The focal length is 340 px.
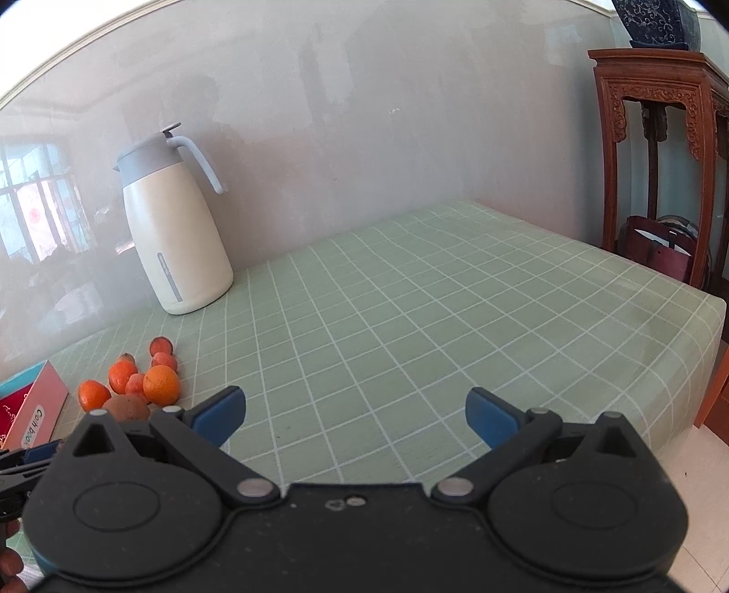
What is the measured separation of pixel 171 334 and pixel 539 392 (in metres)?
0.44

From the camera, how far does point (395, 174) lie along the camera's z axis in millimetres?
600

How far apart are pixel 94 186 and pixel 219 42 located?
0.33 meters

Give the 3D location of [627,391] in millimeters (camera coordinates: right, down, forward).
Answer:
(184, 55, 171)

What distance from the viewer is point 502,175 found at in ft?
2.17

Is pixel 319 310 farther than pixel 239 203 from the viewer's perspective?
No

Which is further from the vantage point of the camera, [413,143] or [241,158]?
[413,143]

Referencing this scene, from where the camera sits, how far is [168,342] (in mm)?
359

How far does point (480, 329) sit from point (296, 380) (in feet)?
0.54

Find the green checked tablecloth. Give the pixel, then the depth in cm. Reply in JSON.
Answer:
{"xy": [410, 319], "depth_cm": 32.1}

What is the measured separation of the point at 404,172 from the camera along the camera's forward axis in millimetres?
603

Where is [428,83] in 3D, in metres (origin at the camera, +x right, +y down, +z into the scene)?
(0.139, -0.437, 0.538)

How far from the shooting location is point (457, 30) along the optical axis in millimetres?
498

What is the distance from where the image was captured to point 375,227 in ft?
1.88

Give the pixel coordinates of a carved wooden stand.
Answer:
[653, 161]

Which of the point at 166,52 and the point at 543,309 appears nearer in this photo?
the point at 543,309

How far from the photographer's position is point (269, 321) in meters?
0.39

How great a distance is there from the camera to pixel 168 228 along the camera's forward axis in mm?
406

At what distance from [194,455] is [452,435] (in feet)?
0.56
